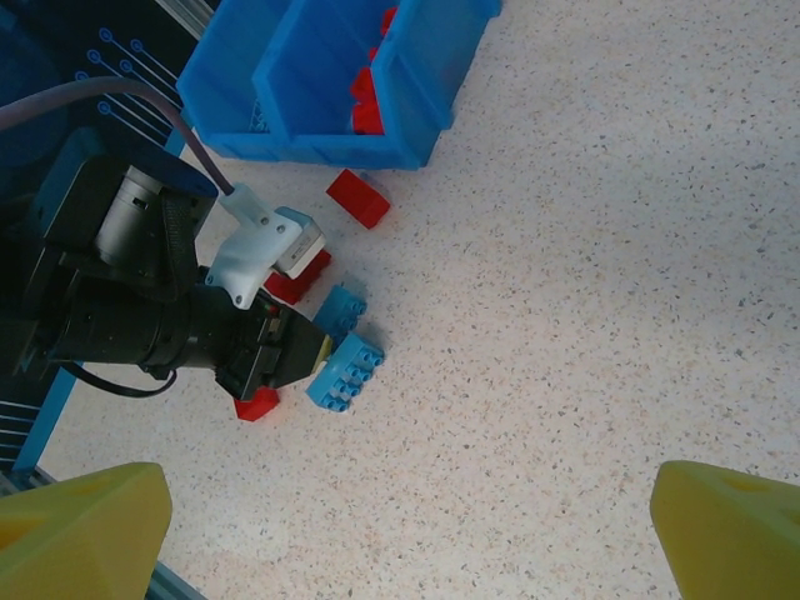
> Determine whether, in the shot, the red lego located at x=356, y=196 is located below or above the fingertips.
Above.
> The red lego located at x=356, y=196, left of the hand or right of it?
Left.
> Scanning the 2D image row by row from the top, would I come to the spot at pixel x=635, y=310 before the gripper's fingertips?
Yes.
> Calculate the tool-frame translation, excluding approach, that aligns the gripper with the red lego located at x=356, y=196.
4.6 centimeters to the left and 4.1 centimeters down.
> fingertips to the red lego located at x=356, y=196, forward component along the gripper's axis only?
39.4 centimeters.
